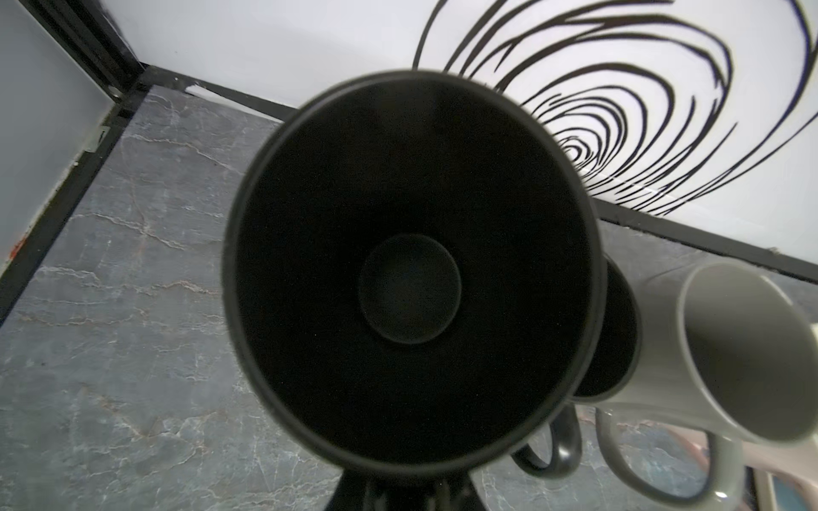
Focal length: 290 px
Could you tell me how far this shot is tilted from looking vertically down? 21 deg
